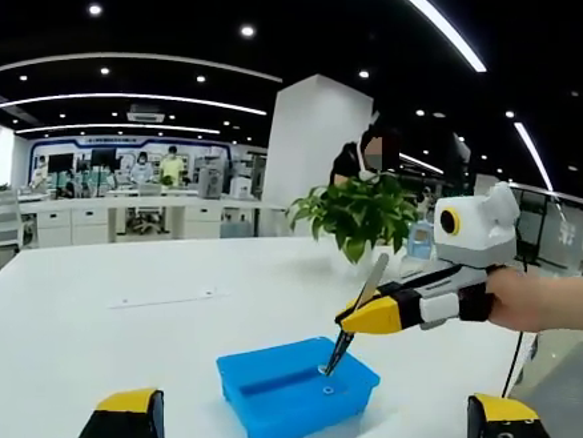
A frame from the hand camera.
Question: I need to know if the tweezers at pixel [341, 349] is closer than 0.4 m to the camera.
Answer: yes

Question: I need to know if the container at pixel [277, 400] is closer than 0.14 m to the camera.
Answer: no

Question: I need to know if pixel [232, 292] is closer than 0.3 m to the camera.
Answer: no

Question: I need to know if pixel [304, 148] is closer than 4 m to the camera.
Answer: yes

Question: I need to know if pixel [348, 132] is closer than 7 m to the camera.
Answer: yes

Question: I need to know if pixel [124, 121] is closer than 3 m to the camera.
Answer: no

